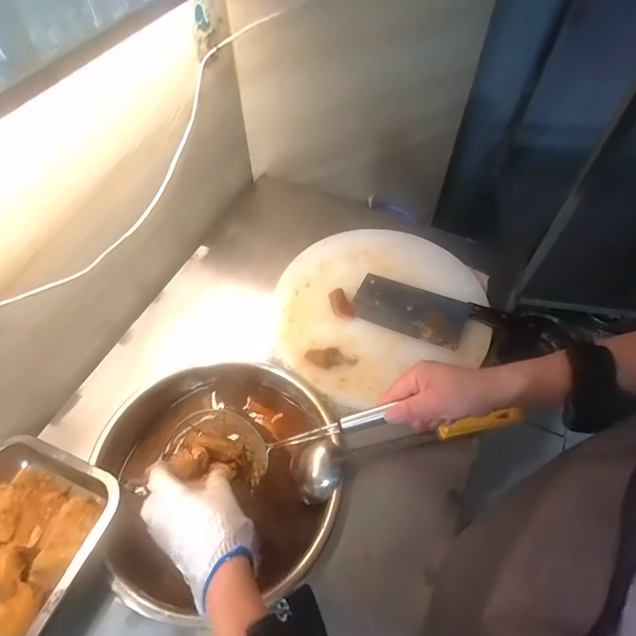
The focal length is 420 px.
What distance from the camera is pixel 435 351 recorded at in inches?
26.42

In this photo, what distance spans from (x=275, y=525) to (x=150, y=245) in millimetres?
513

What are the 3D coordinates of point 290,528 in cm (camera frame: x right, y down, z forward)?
(-4.1, 30.7, 61.0)

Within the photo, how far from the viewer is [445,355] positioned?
666mm

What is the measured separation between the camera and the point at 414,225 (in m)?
1.187

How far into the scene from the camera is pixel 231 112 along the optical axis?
796mm

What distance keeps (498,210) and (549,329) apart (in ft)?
1.435

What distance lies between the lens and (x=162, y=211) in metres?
0.761

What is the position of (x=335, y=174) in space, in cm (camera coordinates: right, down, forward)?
(5.0, -40.8, 119.0)

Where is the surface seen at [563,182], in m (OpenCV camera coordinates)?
(0.810, -0.446, 1.382)

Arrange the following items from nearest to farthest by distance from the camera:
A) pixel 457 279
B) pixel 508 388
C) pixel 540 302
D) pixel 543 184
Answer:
pixel 508 388 < pixel 457 279 < pixel 540 302 < pixel 543 184

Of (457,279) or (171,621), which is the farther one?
(457,279)

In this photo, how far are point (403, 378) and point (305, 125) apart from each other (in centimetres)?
80.0

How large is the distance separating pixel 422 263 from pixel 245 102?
55.5cm

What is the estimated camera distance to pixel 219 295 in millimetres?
903

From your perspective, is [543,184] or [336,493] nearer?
[336,493]

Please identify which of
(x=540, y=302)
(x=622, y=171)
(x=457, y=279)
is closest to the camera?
(x=457, y=279)

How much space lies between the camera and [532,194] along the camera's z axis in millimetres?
1408

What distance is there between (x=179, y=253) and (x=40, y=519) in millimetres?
477

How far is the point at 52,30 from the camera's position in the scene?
1007 millimetres

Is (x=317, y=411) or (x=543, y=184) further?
(x=543, y=184)

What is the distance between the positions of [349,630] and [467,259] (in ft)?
3.321

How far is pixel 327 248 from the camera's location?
2.604ft
